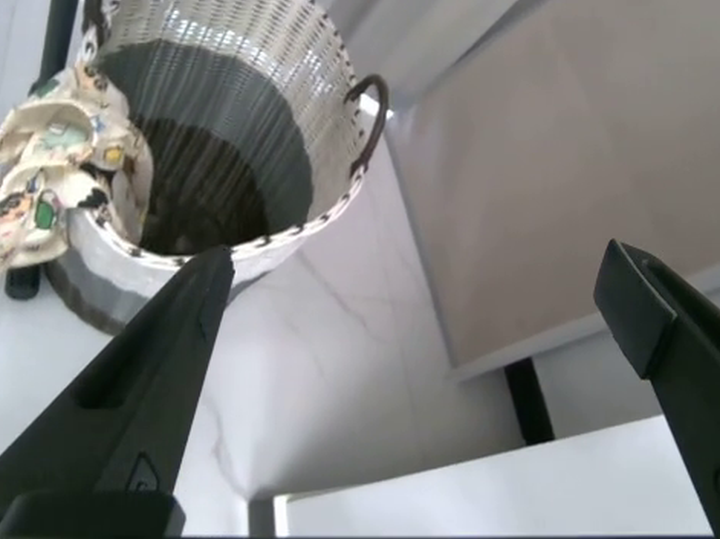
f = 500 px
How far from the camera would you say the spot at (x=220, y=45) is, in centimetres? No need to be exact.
73
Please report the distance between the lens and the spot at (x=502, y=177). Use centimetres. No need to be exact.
118
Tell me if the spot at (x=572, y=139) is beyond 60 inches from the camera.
no
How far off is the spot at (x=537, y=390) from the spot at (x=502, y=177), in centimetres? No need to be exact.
54
